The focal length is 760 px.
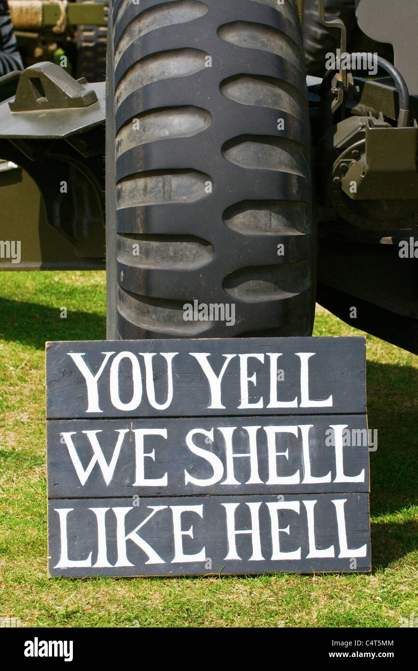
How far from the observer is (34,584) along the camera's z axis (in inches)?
80.6

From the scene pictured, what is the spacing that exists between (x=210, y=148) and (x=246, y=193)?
5.7 inches

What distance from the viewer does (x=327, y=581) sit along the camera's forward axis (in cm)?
203

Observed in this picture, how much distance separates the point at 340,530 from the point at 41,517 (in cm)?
104

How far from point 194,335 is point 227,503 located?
0.46m

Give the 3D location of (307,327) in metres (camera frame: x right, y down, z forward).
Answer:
(0.28, -0.02, 2.15)

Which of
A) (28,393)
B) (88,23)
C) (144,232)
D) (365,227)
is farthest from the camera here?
(88,23)

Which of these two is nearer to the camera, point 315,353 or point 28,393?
point 315,353

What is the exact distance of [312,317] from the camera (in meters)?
2.24

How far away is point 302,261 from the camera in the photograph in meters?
2.08

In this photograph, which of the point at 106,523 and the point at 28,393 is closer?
the point at 106,523

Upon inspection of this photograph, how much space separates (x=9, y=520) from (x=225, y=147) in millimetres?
1418

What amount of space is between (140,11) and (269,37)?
14.3 inches

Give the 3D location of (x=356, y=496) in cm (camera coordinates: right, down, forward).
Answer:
(40, 44, 207)

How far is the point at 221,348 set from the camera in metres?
2.04

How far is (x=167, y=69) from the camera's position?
196cm

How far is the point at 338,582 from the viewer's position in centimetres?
203

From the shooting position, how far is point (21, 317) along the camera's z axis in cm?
618

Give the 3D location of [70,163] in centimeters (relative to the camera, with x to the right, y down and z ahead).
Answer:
(-59, -73, 322)

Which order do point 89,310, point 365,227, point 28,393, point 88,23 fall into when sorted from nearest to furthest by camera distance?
point 365,227
point 28,393
point 89,310
point 88,23

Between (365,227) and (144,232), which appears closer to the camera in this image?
(144,232)

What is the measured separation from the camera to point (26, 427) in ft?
11.7

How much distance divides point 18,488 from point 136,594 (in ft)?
3.23
